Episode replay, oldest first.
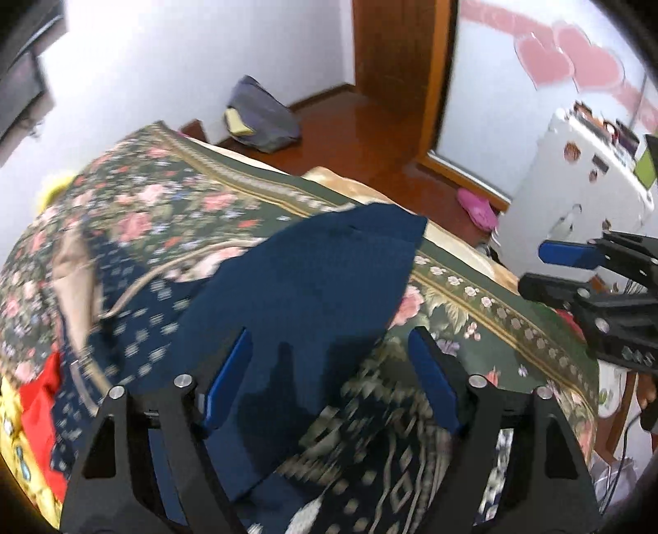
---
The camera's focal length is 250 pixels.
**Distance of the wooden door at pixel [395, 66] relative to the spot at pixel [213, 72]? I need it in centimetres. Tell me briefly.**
115.2 cm

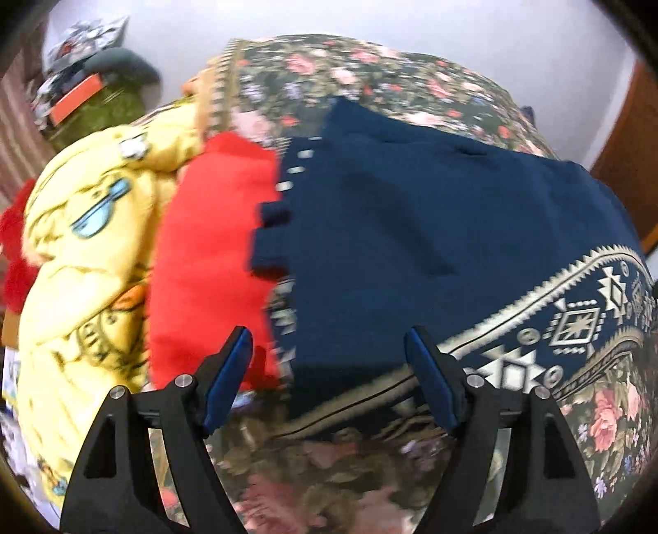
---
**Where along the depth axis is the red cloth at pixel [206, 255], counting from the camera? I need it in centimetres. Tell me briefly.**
15.2 cm or so.

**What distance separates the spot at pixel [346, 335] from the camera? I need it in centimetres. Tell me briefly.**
The depth is 11.8 cm.

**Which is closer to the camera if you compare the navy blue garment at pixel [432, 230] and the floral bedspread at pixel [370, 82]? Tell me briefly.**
The navy blue garment sits closer.

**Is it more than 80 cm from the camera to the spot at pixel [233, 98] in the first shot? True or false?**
true

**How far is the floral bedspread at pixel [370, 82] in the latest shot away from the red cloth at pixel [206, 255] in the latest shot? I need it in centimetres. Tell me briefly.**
Just about 37.5 cm.

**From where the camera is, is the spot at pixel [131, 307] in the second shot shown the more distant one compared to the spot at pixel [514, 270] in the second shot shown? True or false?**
true

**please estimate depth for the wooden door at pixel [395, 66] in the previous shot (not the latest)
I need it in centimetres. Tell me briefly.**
Roughly 126.7 cm from the viewpoint.

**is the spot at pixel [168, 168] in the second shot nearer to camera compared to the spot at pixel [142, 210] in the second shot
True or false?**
false

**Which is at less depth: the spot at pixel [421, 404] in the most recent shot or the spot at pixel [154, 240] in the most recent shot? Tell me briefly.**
The spot at pixel [421, 404] in the most recent shot is closest.

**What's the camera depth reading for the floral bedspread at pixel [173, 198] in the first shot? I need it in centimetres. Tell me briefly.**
It's about 34.8 cm away.

